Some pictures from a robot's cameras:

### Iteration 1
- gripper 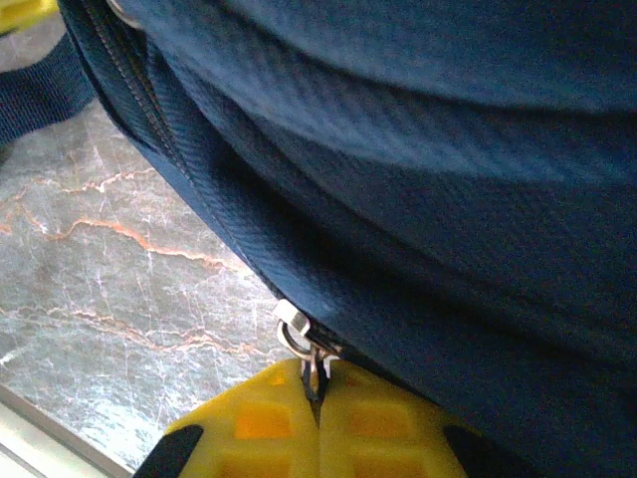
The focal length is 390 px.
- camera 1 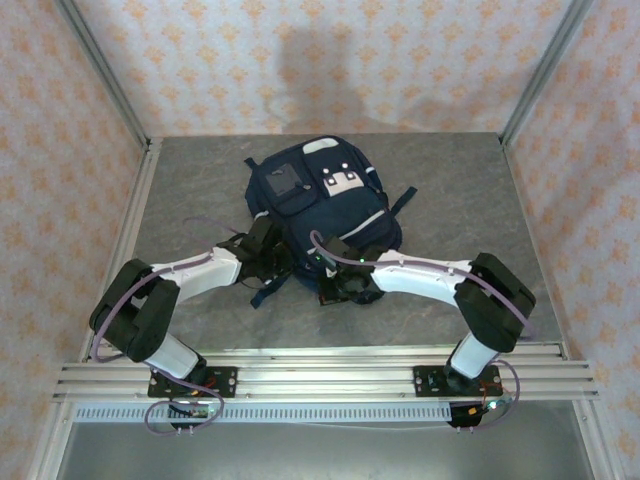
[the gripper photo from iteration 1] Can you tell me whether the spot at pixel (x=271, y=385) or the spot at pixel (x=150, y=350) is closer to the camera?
The spot at pixel (x=271, y=385)

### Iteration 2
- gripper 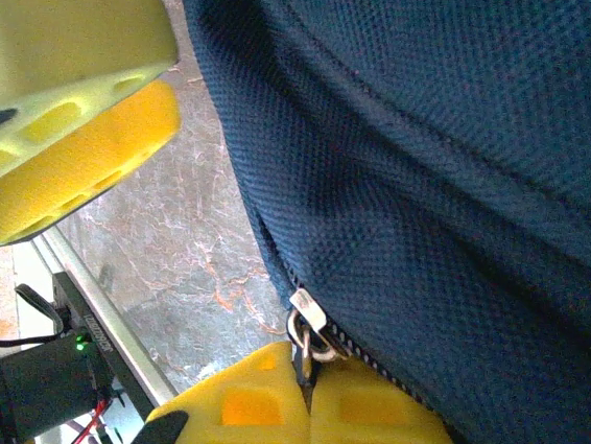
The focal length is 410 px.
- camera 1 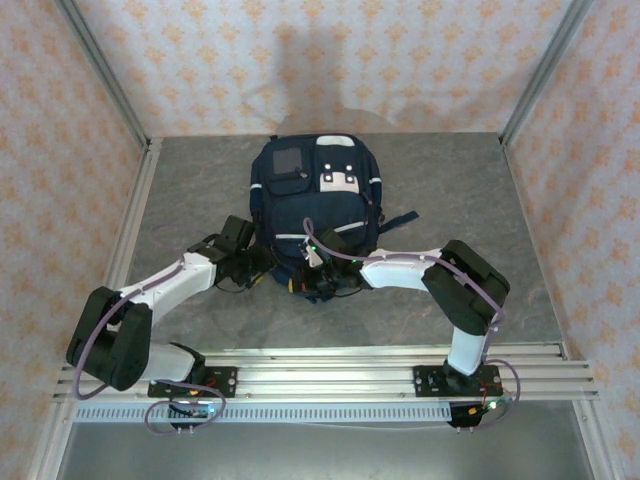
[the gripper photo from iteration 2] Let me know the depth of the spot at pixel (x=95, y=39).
6.5 centimetres
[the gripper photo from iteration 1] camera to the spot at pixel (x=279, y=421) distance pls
6.9 centimetres

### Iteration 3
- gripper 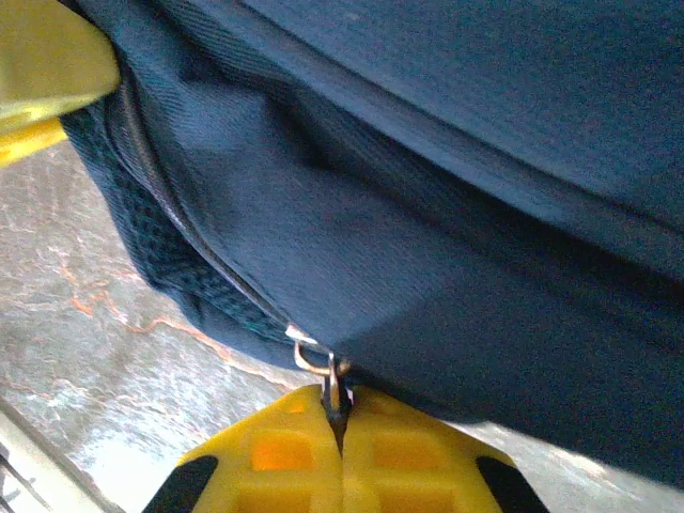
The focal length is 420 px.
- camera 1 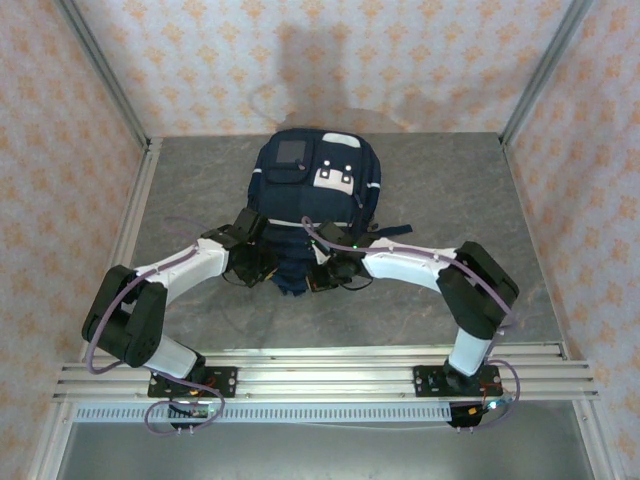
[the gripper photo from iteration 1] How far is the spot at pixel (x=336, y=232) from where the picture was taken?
8.9 centimetres
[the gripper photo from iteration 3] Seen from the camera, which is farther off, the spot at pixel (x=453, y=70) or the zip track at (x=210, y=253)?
The zip track at (x=210, y=253)
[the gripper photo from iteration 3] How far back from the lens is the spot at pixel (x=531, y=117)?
6.6 centimetres
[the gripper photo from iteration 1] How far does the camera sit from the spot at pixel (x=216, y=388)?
15.1 centimetres
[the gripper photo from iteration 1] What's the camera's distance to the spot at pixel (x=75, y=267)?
16.3 centimetres
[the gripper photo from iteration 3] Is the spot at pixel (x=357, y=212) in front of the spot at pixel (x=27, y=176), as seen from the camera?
Yes
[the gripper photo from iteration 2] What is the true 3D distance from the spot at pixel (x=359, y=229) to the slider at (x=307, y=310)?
1.8 centimetres
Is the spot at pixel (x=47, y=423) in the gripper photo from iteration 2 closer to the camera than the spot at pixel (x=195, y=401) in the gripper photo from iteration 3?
No
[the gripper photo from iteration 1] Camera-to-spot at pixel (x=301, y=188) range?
9.0 centimetres
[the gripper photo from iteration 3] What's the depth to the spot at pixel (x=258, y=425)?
7.3 centimetres
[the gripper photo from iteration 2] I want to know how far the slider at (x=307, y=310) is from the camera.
7.3 centimetres
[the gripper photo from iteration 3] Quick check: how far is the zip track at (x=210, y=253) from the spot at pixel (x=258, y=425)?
4.2 centimetres
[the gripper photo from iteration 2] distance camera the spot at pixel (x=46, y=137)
7.4 centimetres
